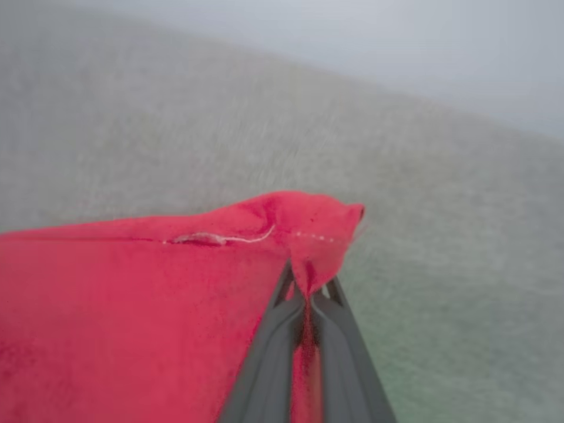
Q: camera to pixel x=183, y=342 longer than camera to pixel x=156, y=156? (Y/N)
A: N
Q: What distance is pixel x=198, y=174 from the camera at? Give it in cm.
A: 22.4 cm
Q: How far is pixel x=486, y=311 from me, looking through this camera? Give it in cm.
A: 16.3 cm
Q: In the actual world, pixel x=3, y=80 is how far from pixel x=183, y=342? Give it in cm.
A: 32.5 cm
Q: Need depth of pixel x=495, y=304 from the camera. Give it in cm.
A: 16.3 cm
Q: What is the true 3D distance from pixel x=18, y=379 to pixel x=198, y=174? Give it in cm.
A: 16.6 cm
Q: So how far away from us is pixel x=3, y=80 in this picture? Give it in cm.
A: 29.6 cm
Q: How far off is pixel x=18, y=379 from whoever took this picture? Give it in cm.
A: 17.4 cm
